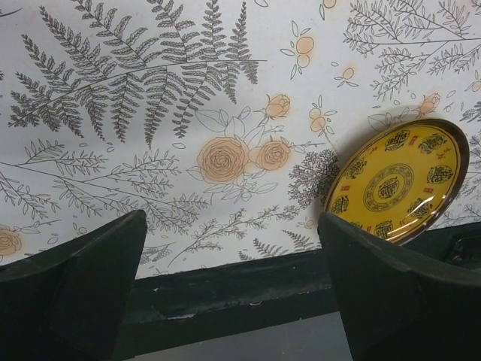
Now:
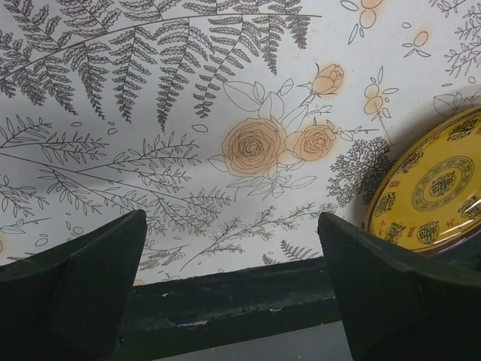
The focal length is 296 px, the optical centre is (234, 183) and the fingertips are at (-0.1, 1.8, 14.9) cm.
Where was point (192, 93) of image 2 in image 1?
[171, 119]
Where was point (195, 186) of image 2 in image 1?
[177, 192]
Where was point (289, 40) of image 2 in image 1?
[244, 78]
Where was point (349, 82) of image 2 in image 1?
[295, 107]
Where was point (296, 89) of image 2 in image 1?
[253, 114]
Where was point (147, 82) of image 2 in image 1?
[137, 112]
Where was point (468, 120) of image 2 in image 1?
[398, 134]
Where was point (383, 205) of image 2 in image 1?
[338, 206]
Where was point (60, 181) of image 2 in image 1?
[69, 189]
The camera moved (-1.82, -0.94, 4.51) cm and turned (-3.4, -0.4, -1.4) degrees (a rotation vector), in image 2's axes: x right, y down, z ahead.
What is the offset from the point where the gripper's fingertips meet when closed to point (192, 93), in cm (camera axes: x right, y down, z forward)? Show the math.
Same point in image 1: (171, 119)
Lens distortion: small
With the camera's turn undone = (171, 119) rotated by (3.4, 0.4, 1.4) degrees = (174, 99)
Disparity in x = 174 - 192 = -18 px
Pixels from centre = 174 - 234 = -60 px
Depth = (focal length · move right - pixels from centre · move ahead) / disparity = (296 · (-1.82) - (-60) · 4.51) / (-18) = (-538.72 - (-270.6)) / (-18) = -268.12 / (-18) = 14.9 cm
Right of the camera = (x - centre x) · depth / focal length = (192 - 234) · 14.9 / 296 = -2.1 cm
Down from the camera = (y - centre y) · depth / focal length = (93 - 183) · 14.9 / 296 = -4.5 cm
Offset = (right, down, depth) - fingertips = (-2.1, -4.5, 14.9) - (-0.1, 1.8, 14.9) = (-2.0, -6.3, 0.0) cm
Would closing now pinch that exact spot? no
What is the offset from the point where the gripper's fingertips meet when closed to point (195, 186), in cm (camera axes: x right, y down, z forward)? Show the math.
Same point in image 1: (177, 192)
Lens distortion: small
With the camera's turn undone = (177, 192) rotated by (3.4, 0.4, 1.4) degrees = (179, 173)
Disparity in x = 179 - 195 = -16 px
Pixels from centre = 179 - 234 = -55 px
Depth = (focal length · move right - pixels from centre · move ahead) / disparity = (296 · (-1.82) - (-55) · 4.51) / (-16) = (-538.72 - (-248.05)) / (-16) = -290.67 / (-16) = 18.2 cm
Right of the camera = (x - centre x) · depth / focal length = (195 - 234) · 18.2 / 296 = -2.4 cm
Down from the camera = (y - centre y) · depth / focal length = (186 - 183) · 18.2 / 296 = 0.2 cm
Offset = (right, down, depth) - fingertips = (-2.4, 0.2, 18.2) - (-0.1, 1.8, 14.9) = (-2.3, -1.6, 3.3) cm
Would closing now pinch that exact spot? no
